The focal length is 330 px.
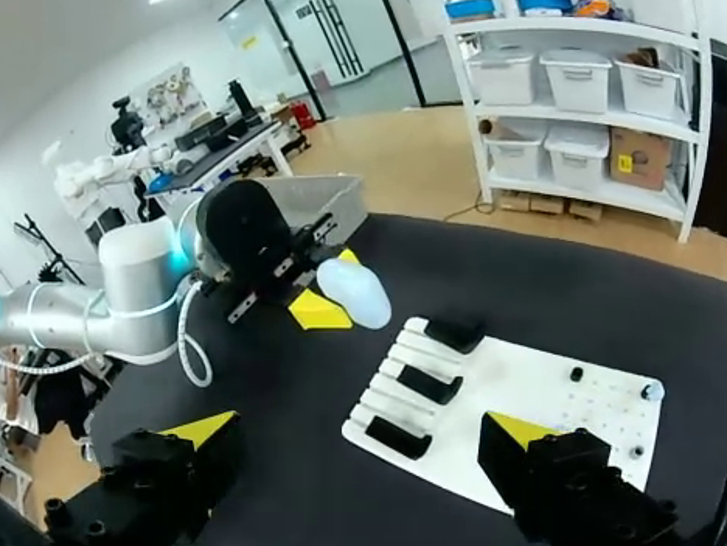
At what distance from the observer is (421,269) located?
0.443 metres

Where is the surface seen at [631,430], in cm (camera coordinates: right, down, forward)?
(23.7, 13.2, 19.2)

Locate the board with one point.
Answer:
[561, 423]

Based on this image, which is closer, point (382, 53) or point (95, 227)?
point (95, 227)

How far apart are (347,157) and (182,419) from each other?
2.852 metres

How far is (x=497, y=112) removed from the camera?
131.4 centimetres

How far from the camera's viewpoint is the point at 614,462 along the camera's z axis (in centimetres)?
18.1

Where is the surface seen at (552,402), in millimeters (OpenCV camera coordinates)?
(173, 115, 247)

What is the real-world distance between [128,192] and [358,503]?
3.781 m

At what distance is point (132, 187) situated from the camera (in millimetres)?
2820

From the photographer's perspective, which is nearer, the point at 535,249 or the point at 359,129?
the point at 535,249

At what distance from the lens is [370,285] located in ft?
0.675

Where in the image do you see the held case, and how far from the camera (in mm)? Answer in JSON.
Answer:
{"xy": [354, 293], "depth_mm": 205}

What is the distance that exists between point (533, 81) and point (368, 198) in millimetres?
1352

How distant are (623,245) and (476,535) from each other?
61.66 inches

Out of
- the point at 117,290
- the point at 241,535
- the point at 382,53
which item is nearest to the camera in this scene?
the point at 241,535

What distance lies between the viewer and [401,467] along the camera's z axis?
10.28 inches

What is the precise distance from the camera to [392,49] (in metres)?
3.079

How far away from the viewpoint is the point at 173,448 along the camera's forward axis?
6.4cm
